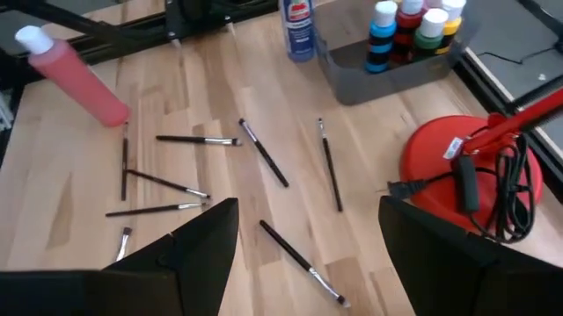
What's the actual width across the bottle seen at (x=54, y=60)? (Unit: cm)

roughly 4.7 cm

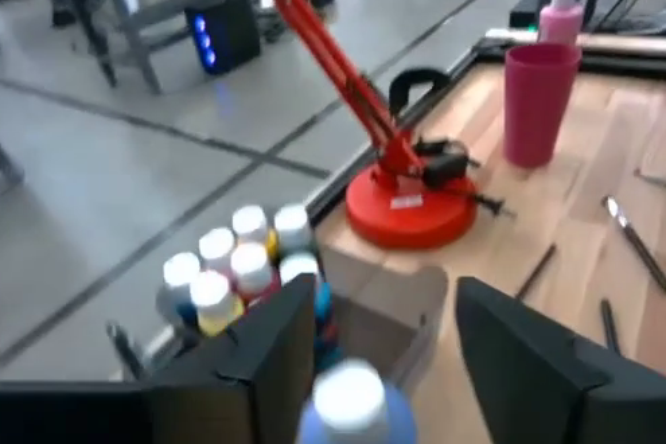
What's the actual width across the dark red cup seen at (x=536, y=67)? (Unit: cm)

roughly 6.5 cm

